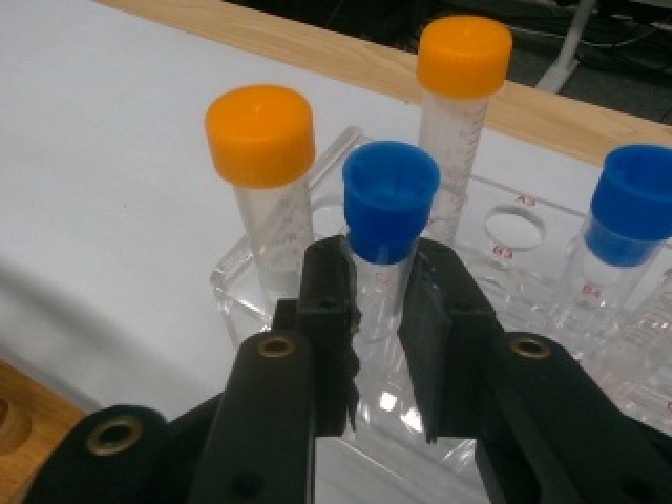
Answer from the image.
Between pixel <601, 332> and pixel <303, 343>, the one that comes first in depth is pixel <303, 343>.
Between pixel <143, 221> and pixel <618, 454>, the one that comes first in depth is pixel <618, 454>.
Between pixel <460, 292> and pixel <242, 47>, the one that comes first in depth is pixel <460, 292>.
Between pixel <376, 448> and the blue-capped tube near <391, 198>, the one that comes first in depth is the blue-capped tube near <391, 198>.
The real-world distance between pixel <376, 448> and the blue-capped tube near <391, 198> is approximately 0.122 m.
A string stretched from pixel <618, 454> to pixel <143, 221> would measure 0.230 m.
